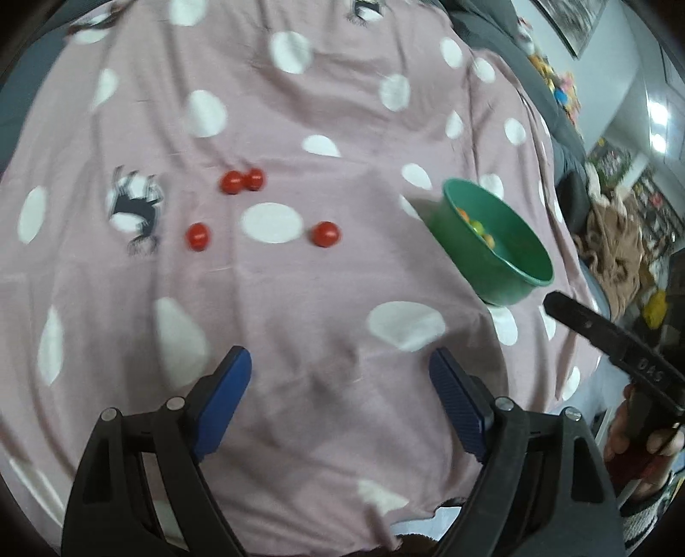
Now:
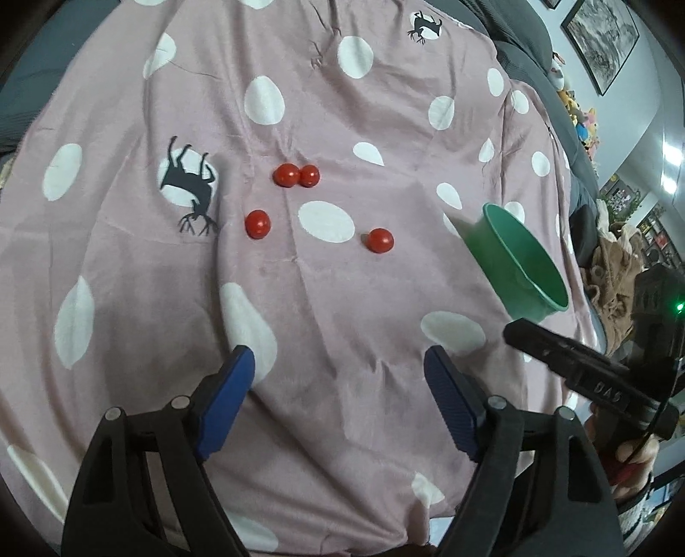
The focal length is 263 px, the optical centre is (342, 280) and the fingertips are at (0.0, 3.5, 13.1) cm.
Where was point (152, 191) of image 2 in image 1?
[104, 221]
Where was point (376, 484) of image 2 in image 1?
[307, 491]
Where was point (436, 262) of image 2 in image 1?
[393, 249]
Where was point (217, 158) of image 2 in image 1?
[163, 178]
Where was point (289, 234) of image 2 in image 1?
[230, 242]
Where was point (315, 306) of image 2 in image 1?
[248, 312]
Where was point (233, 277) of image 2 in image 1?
[164, 293]
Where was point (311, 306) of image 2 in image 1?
[244, 313]
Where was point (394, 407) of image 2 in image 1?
[326, 412]
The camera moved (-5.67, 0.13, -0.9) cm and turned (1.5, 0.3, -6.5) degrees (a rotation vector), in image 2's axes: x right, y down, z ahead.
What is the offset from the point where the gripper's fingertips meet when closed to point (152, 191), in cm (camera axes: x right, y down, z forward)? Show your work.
Same point in image 1: (104, 221)
Lens distortion: too large to triangulate
Depth ≈ 18.8 cm
Right of the camera ≈ -17.8 cm
Down from the camera ≈ -8.3 cm
Offset = (right, down, depth) − fingertips = (-17.8, -8.3, 18.8) − (0.0, 3.5, 13.1) = (-17.8, -11.8, 5.7) cm
Between the fingers? no
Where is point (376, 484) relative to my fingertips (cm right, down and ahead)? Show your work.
Same point in image 1: (307, 491)
Lens distortion: too large to triangulate
Depth ≈ 12.5 cm
Right of the camera ≈ 2.1 cm
Down from the camera ≈ 12.6 cm
Offset = (right, down, depth) − fingertips = (2.1, 12.6, 12.5) − (0.0, 3.5, 13.1) = (2.1, 9.1, -0.6) cm
Between the fingers? no
